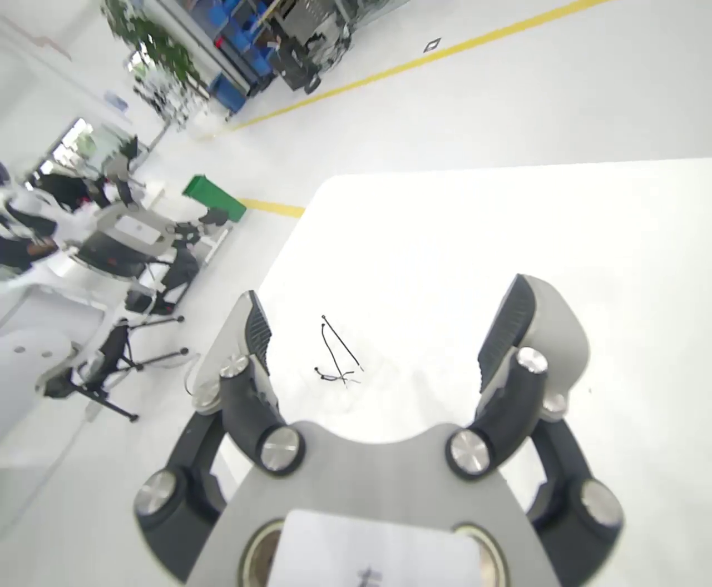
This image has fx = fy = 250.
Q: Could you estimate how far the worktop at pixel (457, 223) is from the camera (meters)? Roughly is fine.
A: 0.36 m
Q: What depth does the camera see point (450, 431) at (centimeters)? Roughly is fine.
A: 6 cm
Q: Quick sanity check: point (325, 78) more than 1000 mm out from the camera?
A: Yes
